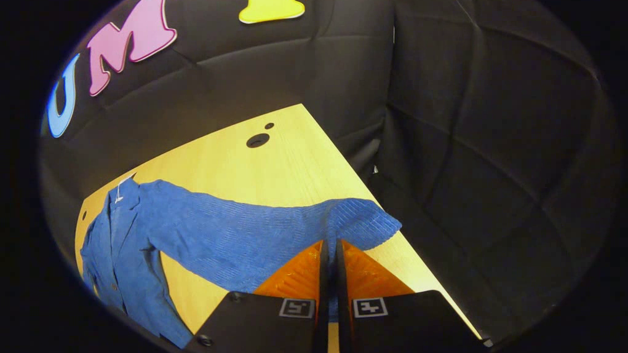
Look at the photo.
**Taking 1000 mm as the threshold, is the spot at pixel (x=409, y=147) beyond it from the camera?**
no

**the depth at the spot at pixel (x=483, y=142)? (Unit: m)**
approx. 0.341 m

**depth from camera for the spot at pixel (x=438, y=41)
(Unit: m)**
approx. 0.307 m

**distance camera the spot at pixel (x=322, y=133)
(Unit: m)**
approx. 0.403 m

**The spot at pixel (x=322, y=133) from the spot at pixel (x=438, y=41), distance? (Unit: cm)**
approx. 41.4 cm

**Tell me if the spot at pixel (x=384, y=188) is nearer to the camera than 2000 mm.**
yes

